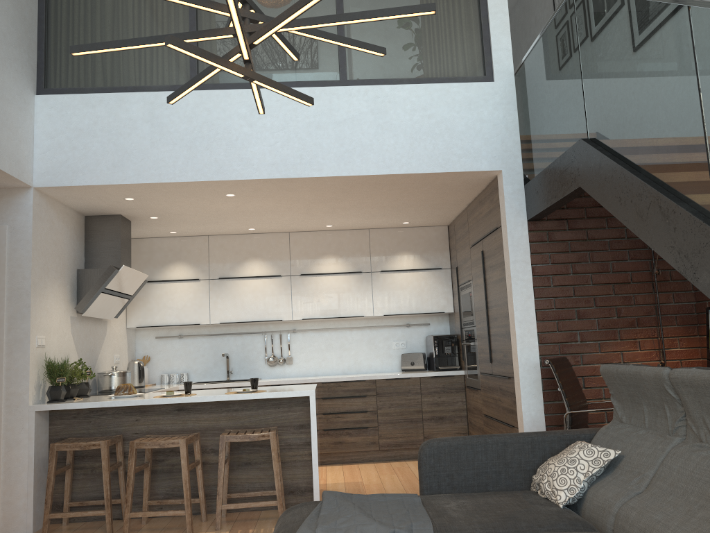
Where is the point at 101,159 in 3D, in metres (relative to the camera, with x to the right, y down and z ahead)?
(-1.86, -0.79, 4.51)

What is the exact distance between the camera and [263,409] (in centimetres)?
454

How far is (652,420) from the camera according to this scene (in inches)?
107

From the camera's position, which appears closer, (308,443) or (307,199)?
(308,443)

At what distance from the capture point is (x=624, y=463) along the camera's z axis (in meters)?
2.68

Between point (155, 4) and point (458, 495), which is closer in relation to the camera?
point (458, 495)

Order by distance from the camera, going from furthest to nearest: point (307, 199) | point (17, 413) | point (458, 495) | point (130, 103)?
1. point (307, 199)
2. point (130, 103)
3. point (17, 413)
4. point (458, 495)

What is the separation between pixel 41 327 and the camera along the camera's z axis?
14.7 ft

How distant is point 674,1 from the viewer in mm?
2668

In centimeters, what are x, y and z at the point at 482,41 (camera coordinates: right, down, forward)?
(100, -175, 480)

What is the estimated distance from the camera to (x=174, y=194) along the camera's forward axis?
486 centimetres

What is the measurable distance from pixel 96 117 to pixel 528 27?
5.60 m

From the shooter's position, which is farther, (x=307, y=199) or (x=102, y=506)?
(x=307, y=199)

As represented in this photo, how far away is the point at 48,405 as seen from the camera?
14.0 feet

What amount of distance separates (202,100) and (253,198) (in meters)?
0.90

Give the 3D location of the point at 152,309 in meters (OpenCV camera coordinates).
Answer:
(-2.11, 0.45, 6.43)

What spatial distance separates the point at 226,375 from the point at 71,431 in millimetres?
2326

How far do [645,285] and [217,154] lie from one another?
131 inches

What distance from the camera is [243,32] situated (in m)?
1.76

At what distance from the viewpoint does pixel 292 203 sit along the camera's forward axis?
5351 mm

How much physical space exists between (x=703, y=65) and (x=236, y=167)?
308 cm

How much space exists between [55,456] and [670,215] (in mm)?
3936

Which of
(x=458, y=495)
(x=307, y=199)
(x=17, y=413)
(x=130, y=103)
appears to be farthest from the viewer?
(x=307, y=199)
